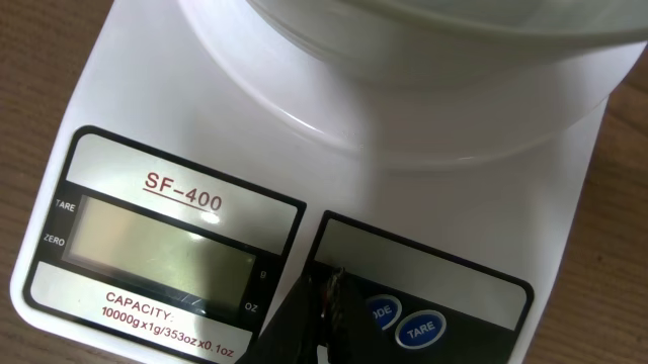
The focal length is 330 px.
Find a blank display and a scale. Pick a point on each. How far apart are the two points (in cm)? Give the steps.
Blank display: pixel (163, 243), depth ≈ 9.4 cm
Scale: pixel (133, 121), depth ≈ 9.2 cm
Difference in the image plane ≈ 3.6 cm
Depth difference = 9.4 - 9.2 = 0.2 cm
Total distance = sqrt(difference in the image plane^2 + depth difference^2) = sqrt(3.6^2 + 0.2^2) = 3.6 cm
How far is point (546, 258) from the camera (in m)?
0.098
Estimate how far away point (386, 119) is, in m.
0.094
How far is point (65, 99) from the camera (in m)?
0.112
